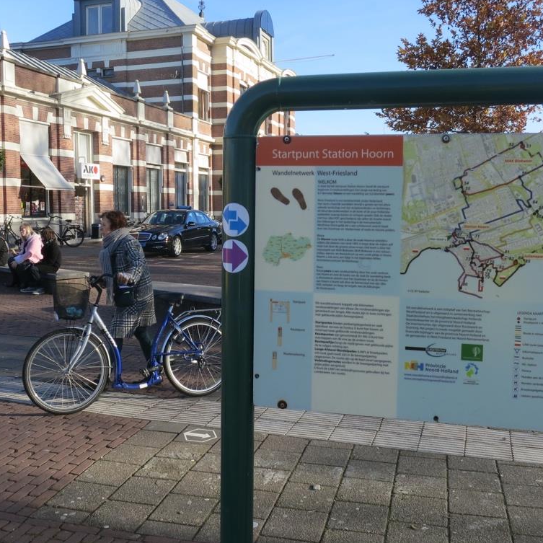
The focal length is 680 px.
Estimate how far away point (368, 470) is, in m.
4.303
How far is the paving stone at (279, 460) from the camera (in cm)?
449.2
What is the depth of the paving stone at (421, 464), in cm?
437.1
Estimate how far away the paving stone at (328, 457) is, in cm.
455.5
